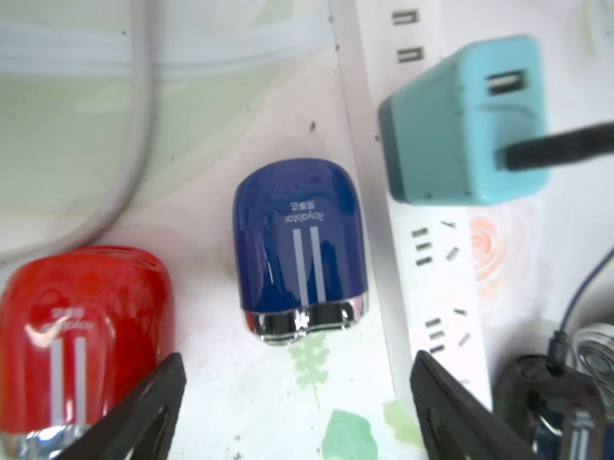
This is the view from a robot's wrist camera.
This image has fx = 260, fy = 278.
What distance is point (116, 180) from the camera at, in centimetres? 11.3 cm.
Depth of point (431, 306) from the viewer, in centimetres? The depth is 12.8 cm.
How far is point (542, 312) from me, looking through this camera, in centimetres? 17.7 cm or so.
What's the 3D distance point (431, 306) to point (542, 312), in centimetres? Just about 11.0 cm.
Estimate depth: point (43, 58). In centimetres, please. The depth is 10.3 cm.
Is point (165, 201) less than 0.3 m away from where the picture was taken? yes
